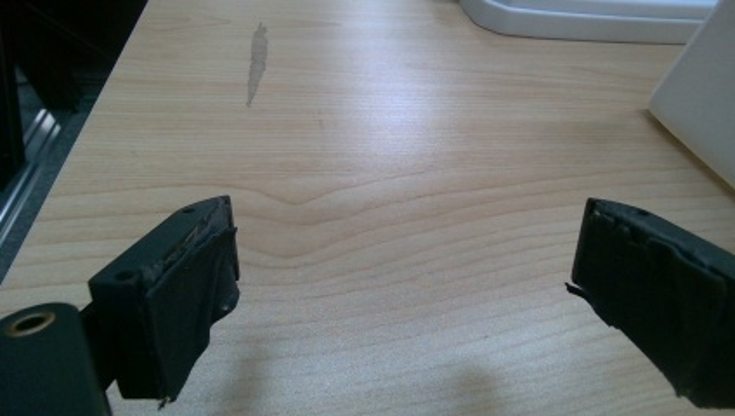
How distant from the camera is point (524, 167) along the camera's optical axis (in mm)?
174

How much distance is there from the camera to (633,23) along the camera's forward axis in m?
0.275

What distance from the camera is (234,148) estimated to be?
0.159 metres

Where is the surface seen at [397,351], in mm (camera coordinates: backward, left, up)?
(-111, -9, -42)

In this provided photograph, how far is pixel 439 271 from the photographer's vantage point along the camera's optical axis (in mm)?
131

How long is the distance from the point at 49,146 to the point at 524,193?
1078 millimetres

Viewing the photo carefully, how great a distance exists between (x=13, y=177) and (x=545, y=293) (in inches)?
40.93

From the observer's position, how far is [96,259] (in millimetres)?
119

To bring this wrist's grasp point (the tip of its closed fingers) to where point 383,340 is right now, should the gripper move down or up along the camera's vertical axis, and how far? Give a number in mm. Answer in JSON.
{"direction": "down", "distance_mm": 32}

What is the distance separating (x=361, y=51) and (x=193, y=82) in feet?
0.324

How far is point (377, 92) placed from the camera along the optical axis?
0.657 ft

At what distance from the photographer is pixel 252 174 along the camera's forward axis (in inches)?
5.92

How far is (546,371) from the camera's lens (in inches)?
4.40

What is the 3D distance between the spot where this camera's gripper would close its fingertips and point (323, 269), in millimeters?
30

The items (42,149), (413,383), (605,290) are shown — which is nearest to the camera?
(605,290)

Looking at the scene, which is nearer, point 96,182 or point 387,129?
point 96,182

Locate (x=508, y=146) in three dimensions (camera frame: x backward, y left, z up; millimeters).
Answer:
(-183, -69, 30)

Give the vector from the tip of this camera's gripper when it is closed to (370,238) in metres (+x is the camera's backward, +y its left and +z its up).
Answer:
(-0.023, 0.009, -0.003)

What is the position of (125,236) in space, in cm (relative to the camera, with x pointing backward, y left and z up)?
(-12.5, 8.1, -0.9)

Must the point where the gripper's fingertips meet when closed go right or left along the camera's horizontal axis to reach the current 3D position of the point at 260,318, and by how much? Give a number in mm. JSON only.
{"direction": "left", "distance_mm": 42}

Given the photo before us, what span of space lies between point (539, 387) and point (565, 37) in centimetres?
26.1

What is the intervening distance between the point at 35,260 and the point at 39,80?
3.393 ft

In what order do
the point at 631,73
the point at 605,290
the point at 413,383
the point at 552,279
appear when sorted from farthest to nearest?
the point at 631,73 → the point at 552,279 → the point at 413,383 → the point at 605,290

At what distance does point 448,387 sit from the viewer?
0.346 ft

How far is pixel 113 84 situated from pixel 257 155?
0.284 feet

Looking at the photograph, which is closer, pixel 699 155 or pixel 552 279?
pixel 552 279

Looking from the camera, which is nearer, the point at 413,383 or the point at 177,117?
the point at 413,383
